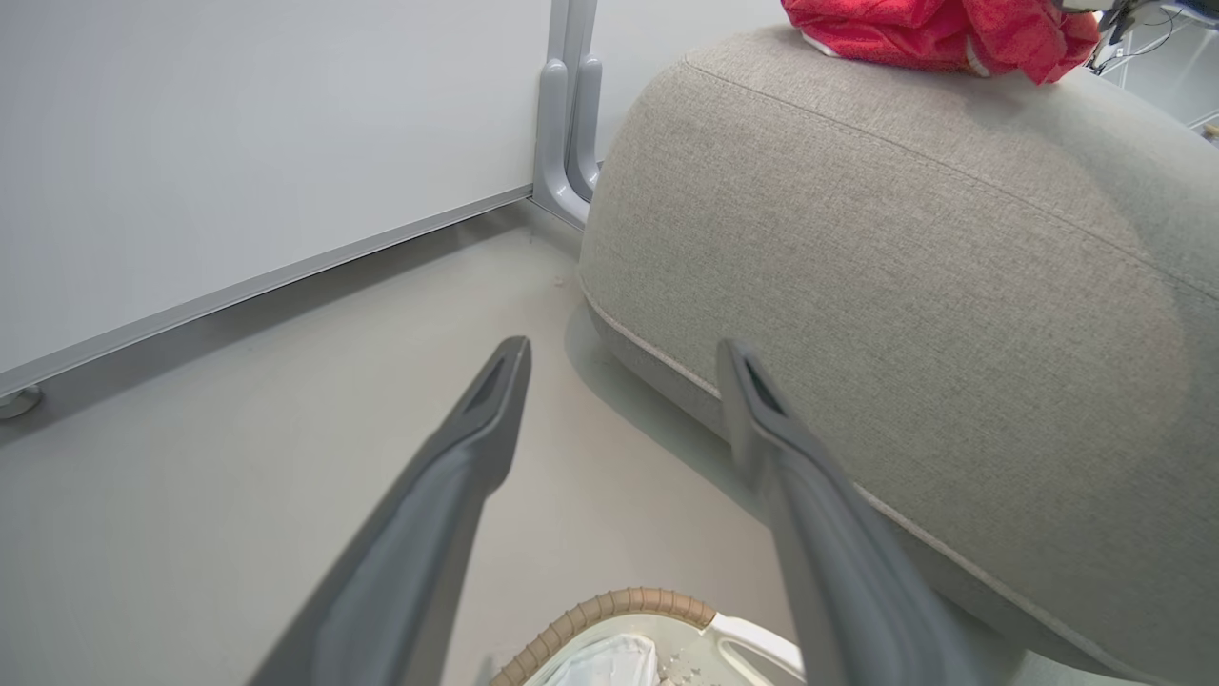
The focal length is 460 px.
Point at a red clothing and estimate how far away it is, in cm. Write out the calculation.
Position in the image: (979, 36)
Endpoints: (820, 41), (1096, 41)
Size in pixels = 1096 - 820 = 276 px
Real size ~ 15.9 cm
Depth = focal length * real size / size in pixels = 460 * 15.9 / 276 = 26.5 cm
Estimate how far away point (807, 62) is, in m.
0.30
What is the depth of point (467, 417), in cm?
7.9
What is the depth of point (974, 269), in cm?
24.5
